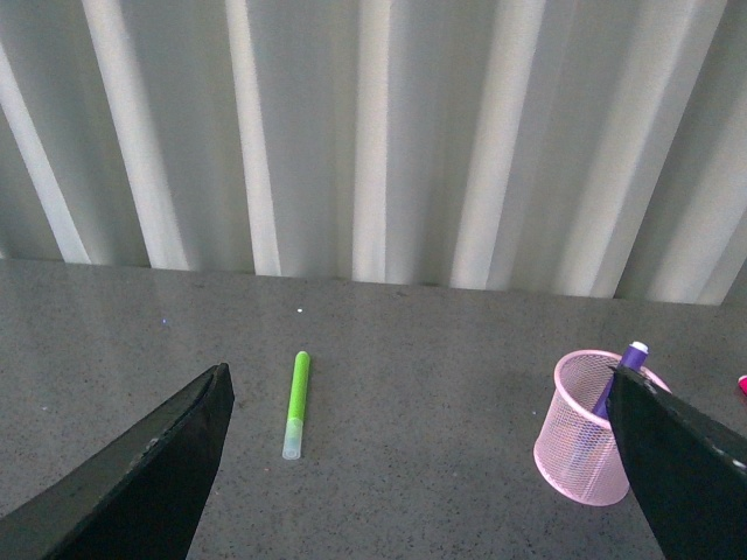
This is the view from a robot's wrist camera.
forward gripper travel left to the purple pen seen at (636, 352)	221 millimeters.
left or right from the fingertips to the purple pen seen at (636, 352)	Right.
